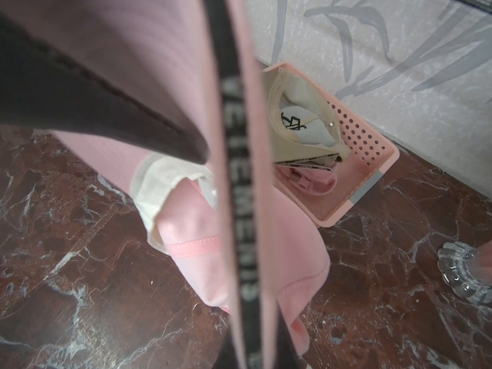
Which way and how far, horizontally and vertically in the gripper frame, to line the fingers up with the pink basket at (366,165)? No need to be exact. Right: 221 millimetres / down: 66 millimetres.
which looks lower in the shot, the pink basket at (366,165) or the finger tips The finger tips.
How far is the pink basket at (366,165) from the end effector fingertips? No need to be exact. 406 millimetres.
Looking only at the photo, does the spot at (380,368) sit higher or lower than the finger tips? Lower.
